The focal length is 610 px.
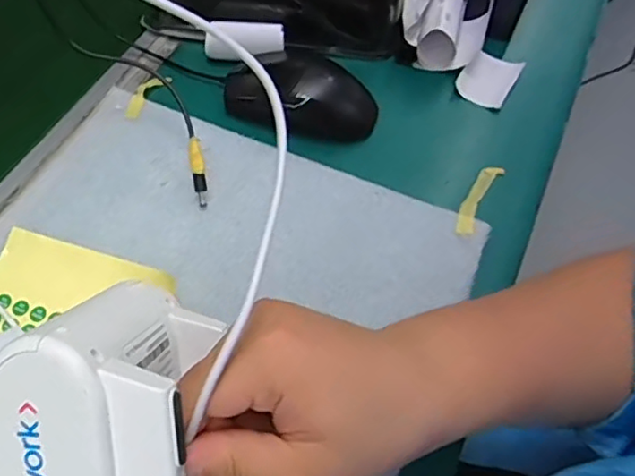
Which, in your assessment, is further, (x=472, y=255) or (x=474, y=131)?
(x=474, y=131)

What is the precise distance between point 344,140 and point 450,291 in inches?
5.11

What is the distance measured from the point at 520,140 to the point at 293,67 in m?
0.172

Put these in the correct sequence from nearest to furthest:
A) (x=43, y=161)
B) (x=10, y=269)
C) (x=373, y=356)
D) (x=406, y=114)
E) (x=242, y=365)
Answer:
(x=242, y=365) → (x=373, y=356) → (x=10, y=269) → (x=43, y=161) → (x=406, y=114)

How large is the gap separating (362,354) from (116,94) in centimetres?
31.0

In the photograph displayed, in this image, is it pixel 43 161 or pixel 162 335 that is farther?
pixel 43 161

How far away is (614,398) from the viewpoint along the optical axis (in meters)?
0.302

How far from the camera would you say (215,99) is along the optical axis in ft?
1.506

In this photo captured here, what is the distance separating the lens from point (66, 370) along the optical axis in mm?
195

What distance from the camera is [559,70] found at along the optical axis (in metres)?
0.509

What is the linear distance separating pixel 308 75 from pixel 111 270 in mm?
200

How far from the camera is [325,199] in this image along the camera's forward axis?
1.357 feet

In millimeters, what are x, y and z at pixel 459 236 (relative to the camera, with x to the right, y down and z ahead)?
(88, -2, 407)

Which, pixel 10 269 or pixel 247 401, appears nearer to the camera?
pixel 247 401

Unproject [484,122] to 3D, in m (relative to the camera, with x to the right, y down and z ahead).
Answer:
(0.122, -0.088, 0.471)

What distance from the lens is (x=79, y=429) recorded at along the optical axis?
0.200m

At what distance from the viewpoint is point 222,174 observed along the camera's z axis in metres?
0.418

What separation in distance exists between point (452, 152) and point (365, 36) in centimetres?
11.7

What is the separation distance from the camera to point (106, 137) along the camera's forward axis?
0.424m

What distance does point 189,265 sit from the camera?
0.383m

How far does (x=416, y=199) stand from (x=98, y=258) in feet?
0.694

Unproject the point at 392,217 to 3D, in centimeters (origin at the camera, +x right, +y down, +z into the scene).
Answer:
(4.8, -1.4, 41.1)

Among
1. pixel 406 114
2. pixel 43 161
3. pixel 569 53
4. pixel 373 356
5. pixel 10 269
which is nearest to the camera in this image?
pixel 373 356
